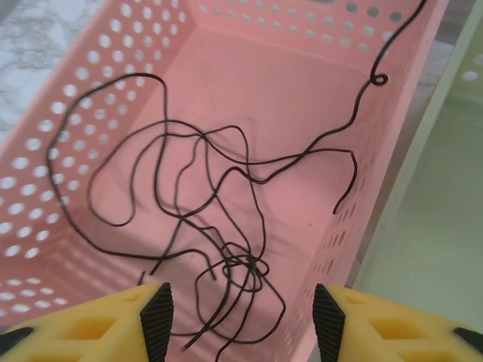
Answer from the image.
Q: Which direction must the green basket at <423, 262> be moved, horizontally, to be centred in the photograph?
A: Left.
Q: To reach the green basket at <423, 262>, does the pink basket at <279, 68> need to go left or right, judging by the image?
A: Right.
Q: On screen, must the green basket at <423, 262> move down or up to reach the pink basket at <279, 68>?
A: Up.
